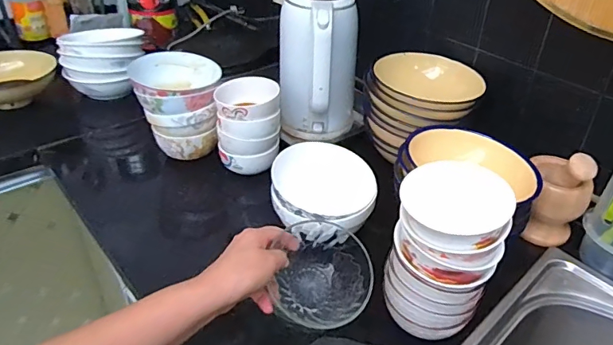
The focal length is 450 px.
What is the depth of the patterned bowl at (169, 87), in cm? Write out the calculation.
Edges: (129, 79), (221, 79)
True size ≈ 15.8 cm
Size in pixels = 221 - 129 = 92 px
Distance = focal length × true size / size in pixels = 450 × 15.8 / 92 = 77.3 cm
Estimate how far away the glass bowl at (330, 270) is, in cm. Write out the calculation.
Edges: (324, 223), (324, 332)
True size ≈ 12.5 cm
Size in pixels = 332 - 223 = 109 px
Distance = focal length × true size / size in pixels = 450 × 12.5 / 109 = 51.6 cm
